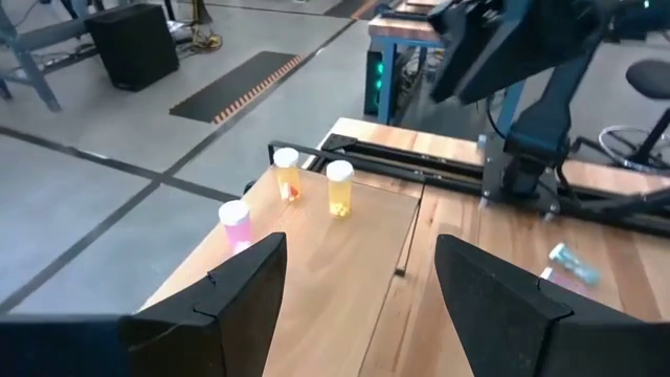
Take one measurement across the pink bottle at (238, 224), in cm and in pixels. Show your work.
Physical size ≈ 2.2 cm
Edge pixels: (226, 230), (249, 220)
Apparent size = √((249 - 226)² + (230 - 220)²) = 25 px
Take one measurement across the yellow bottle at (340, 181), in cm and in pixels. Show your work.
Physical size ≈ 6.1 cm
Edge pixels: (340, 160), (340, 216)
Apparent size = 216 - 160 = 56 px
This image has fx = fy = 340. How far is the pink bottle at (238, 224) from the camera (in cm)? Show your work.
Distance = focal length × physical size / apparent size = 340 × 2.2 / 25 = 29.9 cm
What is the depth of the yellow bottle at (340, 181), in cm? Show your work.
Distance = focal length × physical size / apparent size = 340 × 6.1 / 56 = 37.0 cm
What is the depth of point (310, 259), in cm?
32.9
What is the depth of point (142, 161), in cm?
218.5
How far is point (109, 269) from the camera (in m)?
1.538
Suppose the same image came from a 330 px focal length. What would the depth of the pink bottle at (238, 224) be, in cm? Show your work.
Distance = focal length × physical size / apparent size = 330 × 2.2 / 25 = 29.0 cm
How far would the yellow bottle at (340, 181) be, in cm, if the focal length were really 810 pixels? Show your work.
Distance = focal length × physical size / apparent size = 810 × 6.1 / 56 = 88.2 cm
